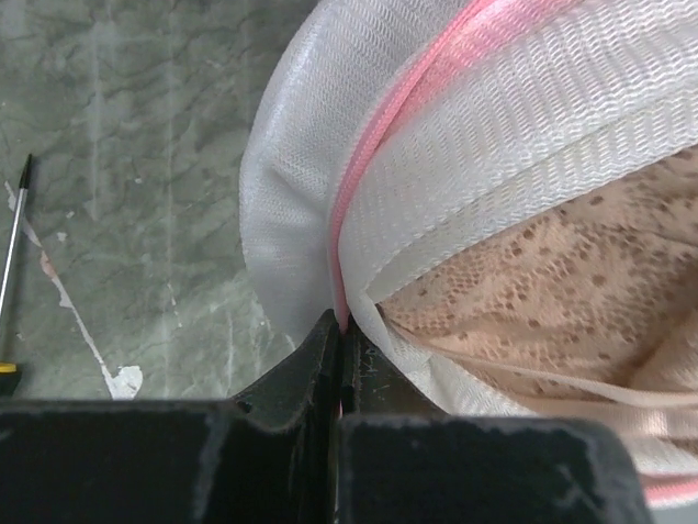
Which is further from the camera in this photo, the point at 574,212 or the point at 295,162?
the point at 574,212

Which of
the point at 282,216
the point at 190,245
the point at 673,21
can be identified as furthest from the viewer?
the point at 190,245

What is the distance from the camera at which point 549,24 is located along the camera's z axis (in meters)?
0.085

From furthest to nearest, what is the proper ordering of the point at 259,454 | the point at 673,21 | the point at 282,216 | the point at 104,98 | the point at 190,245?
the point at 190,245 > the point at 104,98 > the point at 282,216 > the point at 673,21 > the point at 259,454

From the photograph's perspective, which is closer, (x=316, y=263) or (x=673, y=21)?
(x=673, y=21)

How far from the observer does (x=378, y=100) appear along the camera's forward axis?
94mm

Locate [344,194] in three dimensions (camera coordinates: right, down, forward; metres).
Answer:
(-0.001, -0.015, 0.105)

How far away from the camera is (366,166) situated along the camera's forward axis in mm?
102

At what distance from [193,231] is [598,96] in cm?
17.5

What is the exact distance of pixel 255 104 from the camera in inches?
9.01

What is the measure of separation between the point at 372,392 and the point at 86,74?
6.95 inches

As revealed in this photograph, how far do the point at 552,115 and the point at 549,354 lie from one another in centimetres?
7.4

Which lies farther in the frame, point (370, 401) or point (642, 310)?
point (642, 310)

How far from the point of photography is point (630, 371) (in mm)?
125

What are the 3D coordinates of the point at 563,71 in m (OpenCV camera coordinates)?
(0.038, -0.034, 0.083)

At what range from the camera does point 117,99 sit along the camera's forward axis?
194mm

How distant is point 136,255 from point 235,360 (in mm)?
67

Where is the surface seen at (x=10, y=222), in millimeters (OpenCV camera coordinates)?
(-123, -14, 175)

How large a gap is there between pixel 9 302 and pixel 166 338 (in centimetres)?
5.9

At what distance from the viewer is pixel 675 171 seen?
4.18 inches

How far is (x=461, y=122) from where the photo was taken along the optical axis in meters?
0.091

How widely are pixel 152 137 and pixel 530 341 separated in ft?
0.554

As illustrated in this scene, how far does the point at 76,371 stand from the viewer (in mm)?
190
